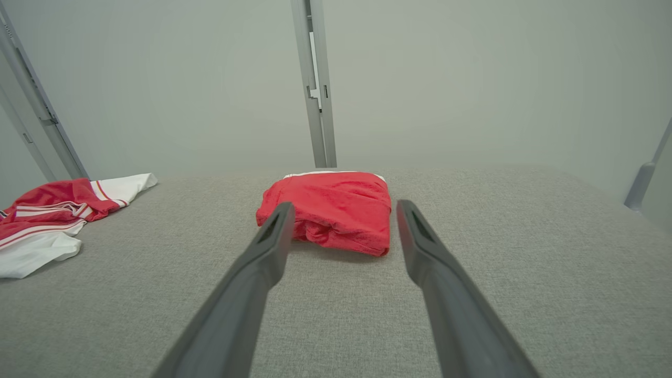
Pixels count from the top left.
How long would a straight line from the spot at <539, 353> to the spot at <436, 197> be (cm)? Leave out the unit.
23.2
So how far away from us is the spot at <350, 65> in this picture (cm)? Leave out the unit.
72.5
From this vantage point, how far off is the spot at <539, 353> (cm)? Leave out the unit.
19.5
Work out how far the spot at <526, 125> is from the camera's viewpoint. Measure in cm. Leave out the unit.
72.8
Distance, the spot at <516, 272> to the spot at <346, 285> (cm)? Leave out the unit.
17.4
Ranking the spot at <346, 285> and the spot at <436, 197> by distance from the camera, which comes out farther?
spot at <436, 197>
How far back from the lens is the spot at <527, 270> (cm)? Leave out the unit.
26.3
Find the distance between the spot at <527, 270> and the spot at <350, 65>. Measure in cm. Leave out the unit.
64.9
